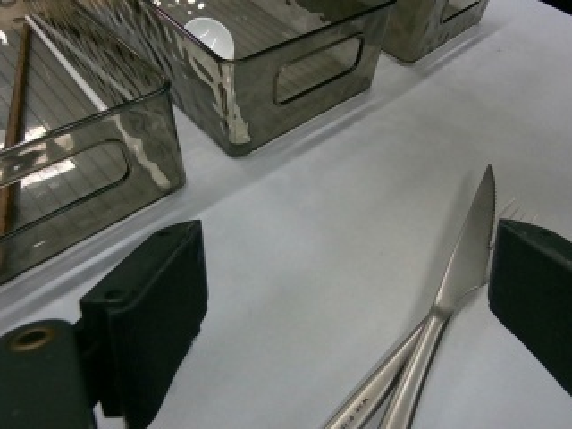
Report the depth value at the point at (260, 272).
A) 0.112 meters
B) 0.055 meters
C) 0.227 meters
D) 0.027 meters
C
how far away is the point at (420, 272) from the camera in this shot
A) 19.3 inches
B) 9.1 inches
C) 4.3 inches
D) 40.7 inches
B
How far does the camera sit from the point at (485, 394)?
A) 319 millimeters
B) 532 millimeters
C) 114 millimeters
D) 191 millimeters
D
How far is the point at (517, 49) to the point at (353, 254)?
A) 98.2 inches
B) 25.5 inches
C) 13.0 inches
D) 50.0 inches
C
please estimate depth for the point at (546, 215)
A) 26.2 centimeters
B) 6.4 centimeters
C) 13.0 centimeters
A
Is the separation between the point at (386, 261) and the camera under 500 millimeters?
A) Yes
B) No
A
